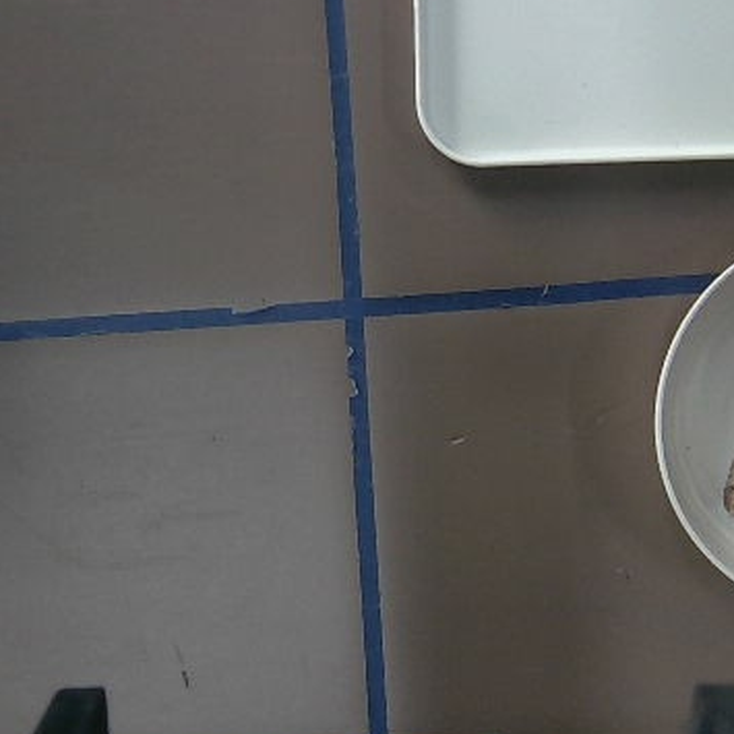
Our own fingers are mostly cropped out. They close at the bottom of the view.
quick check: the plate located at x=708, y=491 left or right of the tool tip right
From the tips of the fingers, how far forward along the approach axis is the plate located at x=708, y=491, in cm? 33.5
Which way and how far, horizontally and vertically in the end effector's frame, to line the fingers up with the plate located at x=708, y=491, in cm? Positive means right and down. 18.7, 4.4
